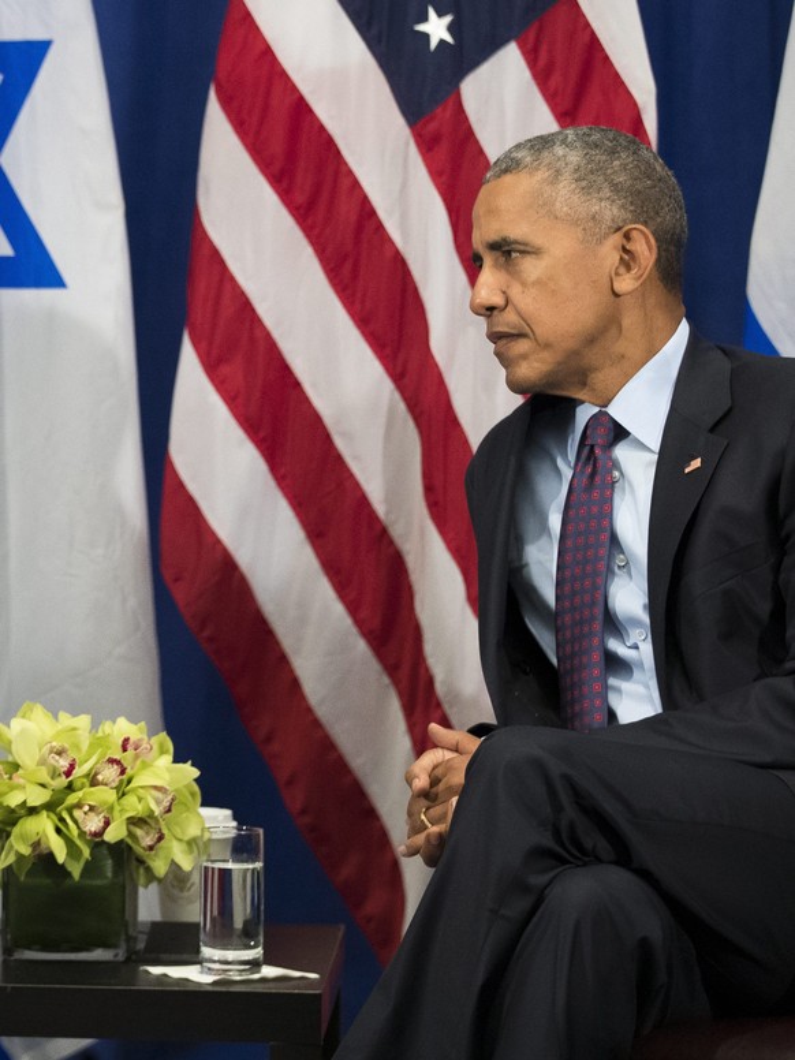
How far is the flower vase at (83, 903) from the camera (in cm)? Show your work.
Edge pixels: (1, 901), (138, 901)
True size ≈ 12.4 cm
Apparent size = 138 - 1 = 137 px
Focal length ≈ 6860 px
Distance = focal length * true size / apparent size = 6860 * 12.4 / 137 = 620.9 cm
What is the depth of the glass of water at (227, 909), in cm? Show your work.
Edge pixels: (234, 826), (234, 976)
True size ≈ 13.4 cm
Apparent size = 976 - 826 = 150 px
Distance = focal length * true size / apparent size = 6860 * 13.4 / 150 = 612.8 cm
